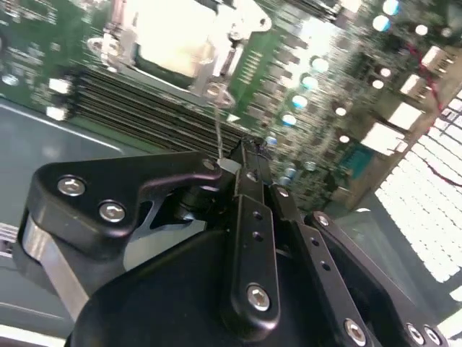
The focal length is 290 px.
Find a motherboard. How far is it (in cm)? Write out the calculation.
Pixel: (341, 82)
Opposite edges: (22, 105), (441, 105)
Apparent span = 441 - 22 = 419 px
Physical span ≈ 28.4 cm
Depth = focal length · physical span / apparent span = 290 · 28.4 / 419 = 19.7 cm
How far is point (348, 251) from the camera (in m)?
0.10
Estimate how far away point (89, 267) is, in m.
0.07
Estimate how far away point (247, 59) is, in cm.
18.9
